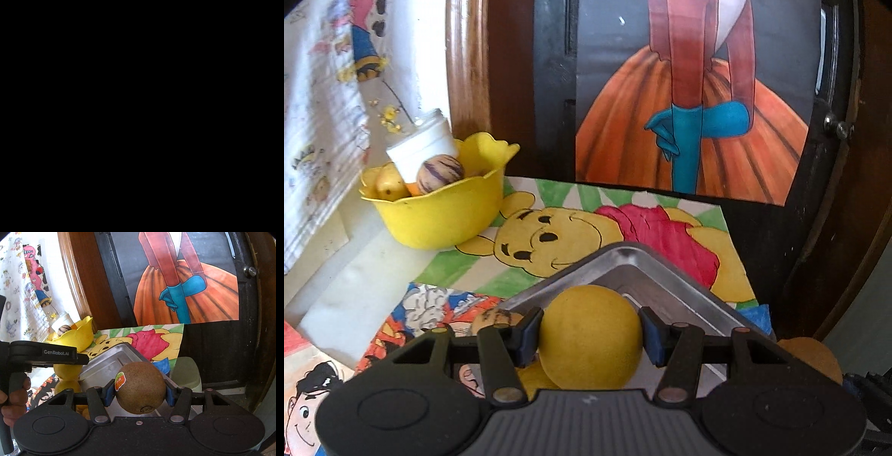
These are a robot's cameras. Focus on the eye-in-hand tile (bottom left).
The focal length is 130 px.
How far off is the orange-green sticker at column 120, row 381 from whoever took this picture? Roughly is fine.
12 cm

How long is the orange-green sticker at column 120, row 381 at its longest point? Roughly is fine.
2 cm

